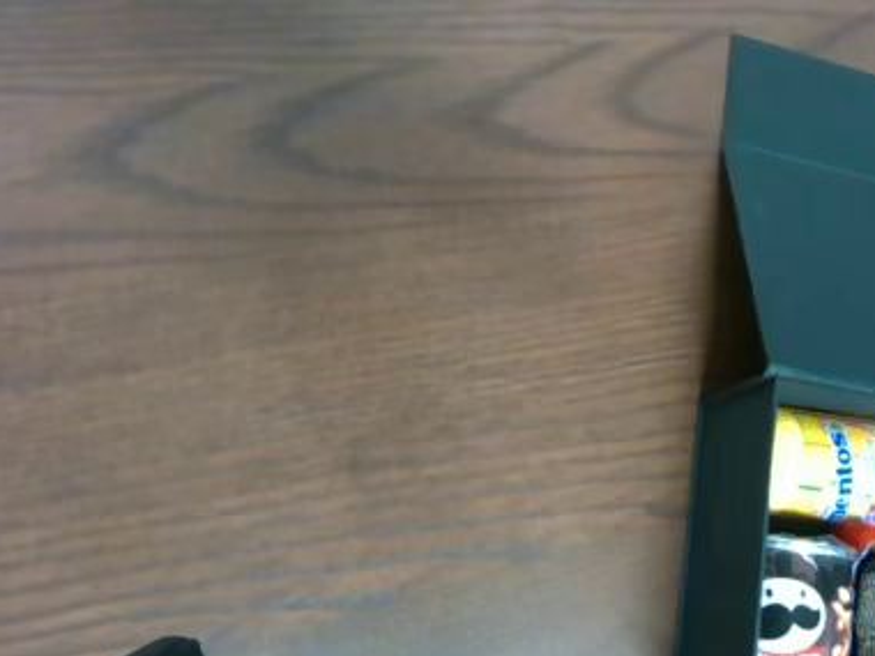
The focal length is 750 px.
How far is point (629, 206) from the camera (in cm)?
43.5
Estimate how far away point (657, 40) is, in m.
0.455
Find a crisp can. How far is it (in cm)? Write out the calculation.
Pixel: (846, 459)
Edge pixels: (841, 518), (855, 420)
Size in pixels = sqrt((855 - 841)**2 + (518 - 420)**2) = 99 px
True size ~ 5.0 cm
Depth = focal length * true size / size in pixels = 750 * 5.0 / 99 = 37.9 cm
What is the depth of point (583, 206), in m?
0.429
